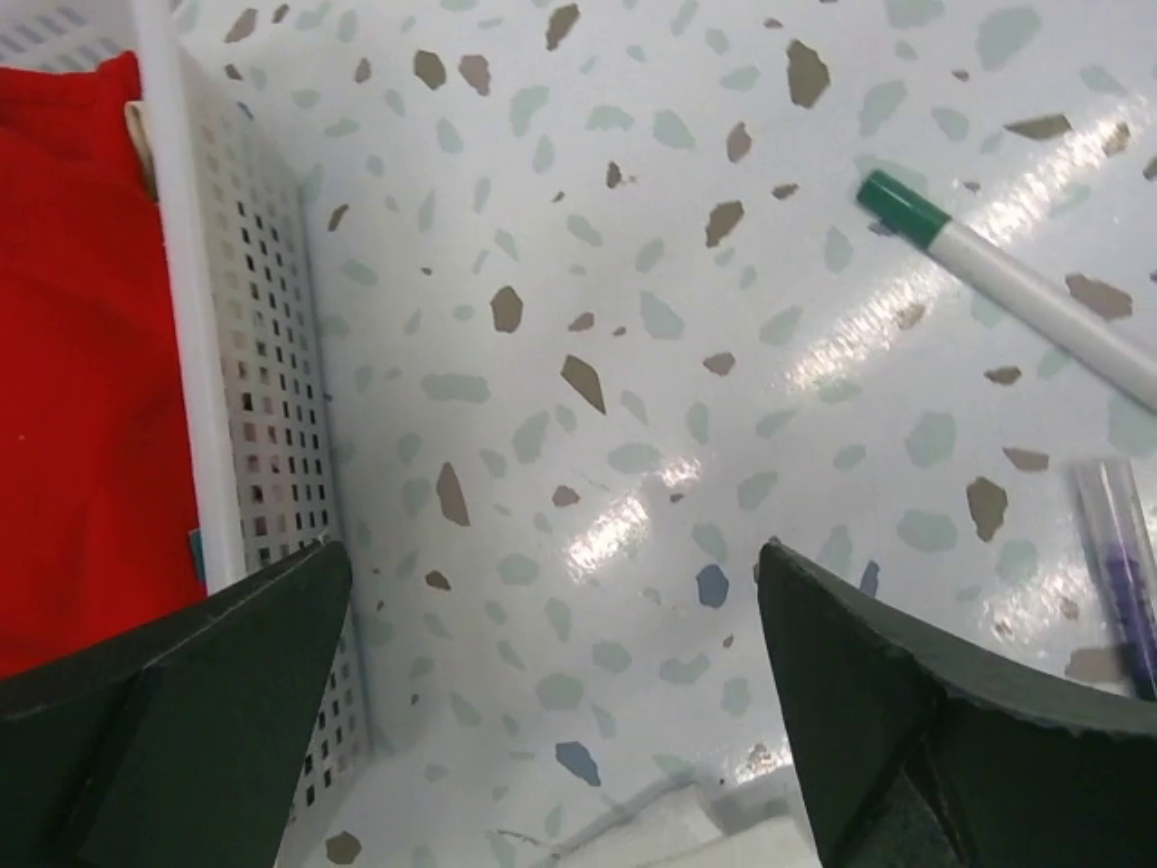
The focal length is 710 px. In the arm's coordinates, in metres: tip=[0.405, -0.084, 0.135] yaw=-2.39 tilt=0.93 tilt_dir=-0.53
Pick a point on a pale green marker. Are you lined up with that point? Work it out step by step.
Pale green marker: pixel (901, 208)
Where the gripper would land if it went straight down: (681, 516)
Offset right in the image ≈ 0.077 m
Offset up in the image ≈ 0.104 m
Image right, in the arm's axes = (cos(yaw), sin(yaw)) = (cos(-2.39), sin(-2.39)) = (-0.731, -0.683)
Image up, in the arm's axes = (-sin(yaw), cos(yaw)) = (0.683, -0.731)
Move = offset right · image right + offset up · image up = 0.077 · (-0.731, -0.683) + 0.104 · (0.683, -0.731) = (0.015, -0.129) m
Target = tip + move = (0.405, -0.084) + (0.015, -0.129) = (0.420, -0.213) m
Length of the move = √(0.015² + (-0.129)²) = 0.130 m
Lined up (within 0.02 m)? 0.130 ≥ 0.02, so no
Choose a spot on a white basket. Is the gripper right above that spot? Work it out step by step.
White basket: pixel (230, 216)
Where the gripper would land if it went straight down: (681, 516)
Offset right in the image ≈ -0.142 m
Offset up in the image ≈ 0.106 m
Image right, in the arm's axes = (cos(yaw), sin(yaw)) = (cos(-2.39), sin(-2.39)) = (-0.731, -0.683)
Image up, in the arm's axes = (-sin(yaw), cos(yaw)) = (0.683, -0.731)
Move = offset right · image right + offset up · image up = -0.142 · (-0.731, -0.683) + 0.106 · (0.683, -0.731) = (0.176, 0.020) m
Target = tip + move = (0.405, -0.084) + (0.176, 0.020) = (0.581, -0.064) m
Length of the move = √(0.176² + 0.020²) = 0.177 m
Lined up (within 0.02 m)? 0.177 ≥ 0.02, so no
